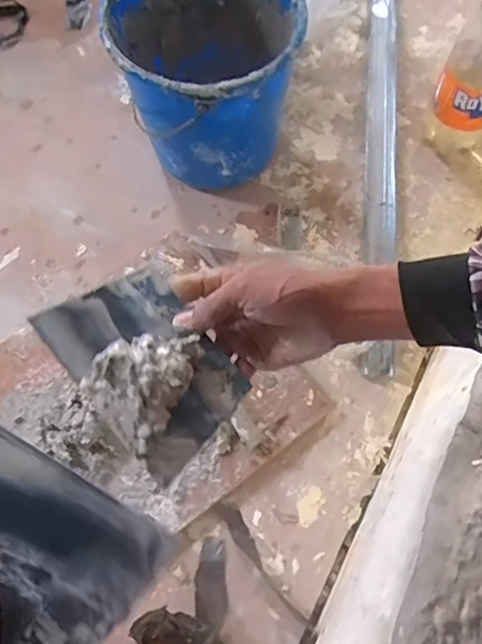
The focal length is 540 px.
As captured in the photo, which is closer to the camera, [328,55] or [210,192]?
[210,192]

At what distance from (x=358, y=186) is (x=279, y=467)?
0.461m

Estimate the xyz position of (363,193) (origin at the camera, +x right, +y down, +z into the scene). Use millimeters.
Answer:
(198, -207, 869)

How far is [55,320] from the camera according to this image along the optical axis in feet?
1.267

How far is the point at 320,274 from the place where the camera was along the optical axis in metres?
0.398

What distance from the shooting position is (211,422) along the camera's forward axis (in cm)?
39.6

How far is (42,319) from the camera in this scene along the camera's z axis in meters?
0.382

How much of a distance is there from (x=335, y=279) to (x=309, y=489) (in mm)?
417

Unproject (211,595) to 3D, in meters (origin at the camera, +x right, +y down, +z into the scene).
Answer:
(-0.036, 0.332, 0.674)

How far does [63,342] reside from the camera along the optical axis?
382 mm

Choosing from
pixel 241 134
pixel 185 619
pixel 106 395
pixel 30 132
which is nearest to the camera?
pixel 106 395

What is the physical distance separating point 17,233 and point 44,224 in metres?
0.044

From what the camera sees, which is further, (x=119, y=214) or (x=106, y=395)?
(x=119, y=214)

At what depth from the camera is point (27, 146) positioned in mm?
926

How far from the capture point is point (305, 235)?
0.853m

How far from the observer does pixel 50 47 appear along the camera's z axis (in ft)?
3.294

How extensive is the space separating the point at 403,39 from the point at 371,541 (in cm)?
86.9

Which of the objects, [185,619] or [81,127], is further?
[81,127]

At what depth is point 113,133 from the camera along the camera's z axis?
92.7cm

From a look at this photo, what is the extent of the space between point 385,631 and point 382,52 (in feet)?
3.028

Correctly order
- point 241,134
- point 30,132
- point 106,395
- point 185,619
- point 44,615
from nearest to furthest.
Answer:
point 44,615
point 106,395
point 185,619
point 241,134
point 30,132

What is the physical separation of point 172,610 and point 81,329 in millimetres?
445

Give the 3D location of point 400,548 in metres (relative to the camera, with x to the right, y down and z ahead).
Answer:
(0.150, 0.212, 0.513)
